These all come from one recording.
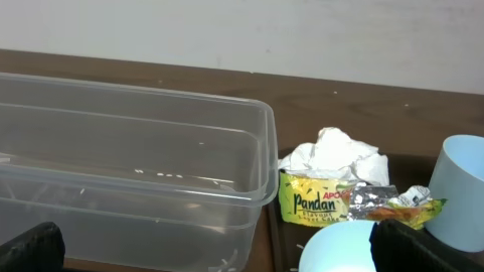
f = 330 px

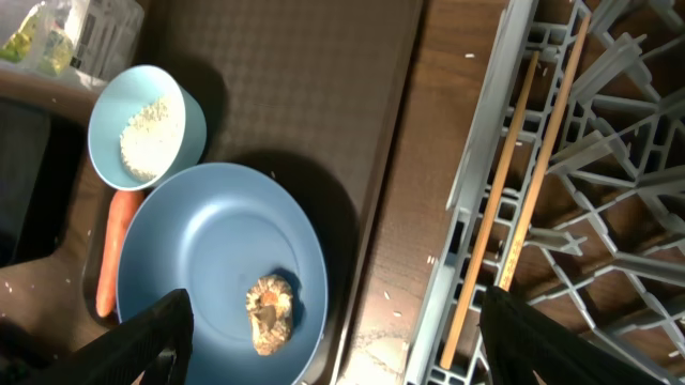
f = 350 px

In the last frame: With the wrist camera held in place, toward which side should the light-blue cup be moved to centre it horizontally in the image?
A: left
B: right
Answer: B
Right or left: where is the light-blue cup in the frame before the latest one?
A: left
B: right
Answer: B
